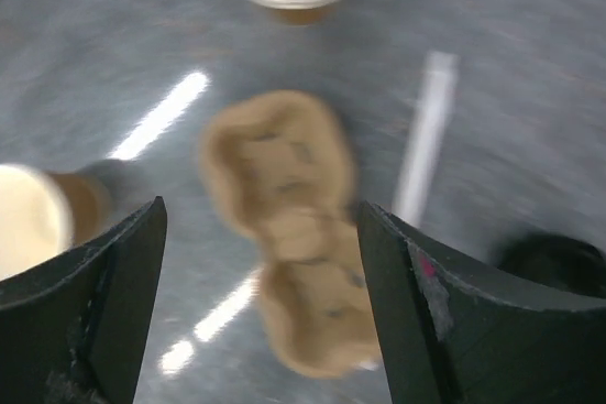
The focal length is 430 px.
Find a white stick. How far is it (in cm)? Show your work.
Location: (436, 101)
Edges: (410, 135), (440, 142)
Size in the image = sqrt((440 - 410)^2 + (142 - 135)^2) = 31 px
Actual size: about 2.5 cm
Distance = focal length * actual size / size in the image = 430 * 2.5 / 31 = 34.7 cm
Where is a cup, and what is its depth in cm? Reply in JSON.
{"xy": [12, 216], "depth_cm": 28.6}
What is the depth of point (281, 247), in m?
0.326
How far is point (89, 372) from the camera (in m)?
0.085
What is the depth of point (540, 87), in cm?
34.9
